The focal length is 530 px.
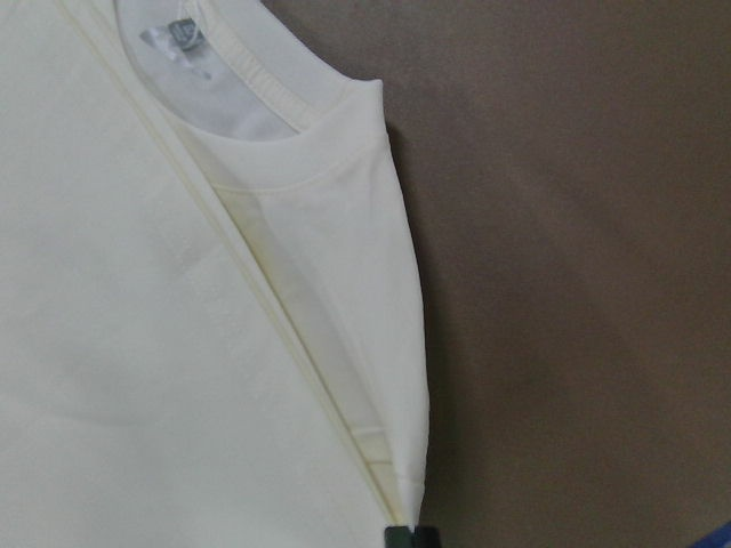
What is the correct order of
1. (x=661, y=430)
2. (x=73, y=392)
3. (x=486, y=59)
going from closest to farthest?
(x=661, y=430)
(x=486, y=59)
(x=73, y=392)

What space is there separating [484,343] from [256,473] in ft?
0.341

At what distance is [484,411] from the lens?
19.9 centimetres

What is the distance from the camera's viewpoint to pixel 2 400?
0.815 ft

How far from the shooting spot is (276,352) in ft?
0.705

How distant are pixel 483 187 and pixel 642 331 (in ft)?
0.253

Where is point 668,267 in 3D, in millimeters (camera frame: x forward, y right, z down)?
(187, 107, -2)

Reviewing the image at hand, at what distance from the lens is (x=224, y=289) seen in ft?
0.744

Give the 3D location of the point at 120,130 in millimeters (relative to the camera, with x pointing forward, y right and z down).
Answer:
(244, -114, -66)

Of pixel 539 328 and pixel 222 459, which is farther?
pixel 222 459

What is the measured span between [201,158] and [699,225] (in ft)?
0.651

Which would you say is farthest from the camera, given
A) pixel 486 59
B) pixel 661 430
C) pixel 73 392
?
pixel 73 392

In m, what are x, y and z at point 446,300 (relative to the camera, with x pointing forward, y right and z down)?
(0.205, 0.031, 0.011)

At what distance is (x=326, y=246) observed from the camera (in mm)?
214

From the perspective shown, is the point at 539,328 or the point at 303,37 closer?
the point at 539,328

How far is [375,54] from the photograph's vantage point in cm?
21.6

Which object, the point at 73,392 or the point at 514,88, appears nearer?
the point at 514,88

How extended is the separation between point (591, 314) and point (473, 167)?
0.230 ft

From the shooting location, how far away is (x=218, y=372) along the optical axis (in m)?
0.223

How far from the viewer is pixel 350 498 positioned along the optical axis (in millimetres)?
185

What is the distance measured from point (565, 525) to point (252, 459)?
4.75 inches

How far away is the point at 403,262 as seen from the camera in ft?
0.670

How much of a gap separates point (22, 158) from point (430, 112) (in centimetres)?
19.6
